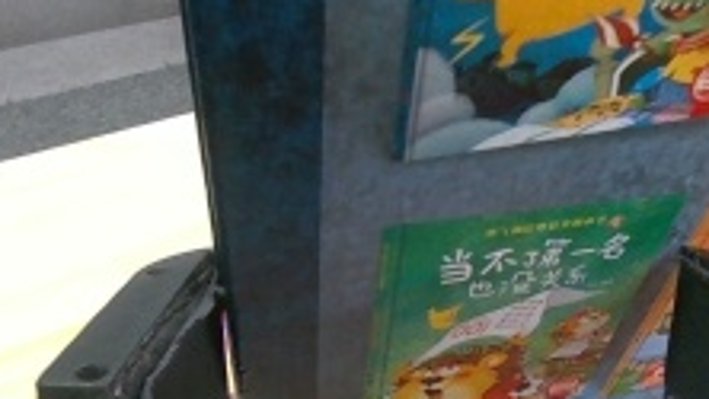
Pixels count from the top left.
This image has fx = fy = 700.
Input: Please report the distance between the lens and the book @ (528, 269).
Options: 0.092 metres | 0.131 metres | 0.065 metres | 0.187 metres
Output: 0.092 metres
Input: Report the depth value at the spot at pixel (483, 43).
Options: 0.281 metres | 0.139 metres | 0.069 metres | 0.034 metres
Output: 0.069 metres
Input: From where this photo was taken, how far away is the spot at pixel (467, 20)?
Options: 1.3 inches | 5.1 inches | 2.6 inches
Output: 2.6 inches
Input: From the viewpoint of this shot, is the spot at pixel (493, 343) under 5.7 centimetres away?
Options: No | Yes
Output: No
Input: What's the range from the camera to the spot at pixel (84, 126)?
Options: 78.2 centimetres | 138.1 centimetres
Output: 138.1 centimetres
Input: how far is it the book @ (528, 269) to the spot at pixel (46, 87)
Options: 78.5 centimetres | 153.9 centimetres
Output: 153.9 centimetres
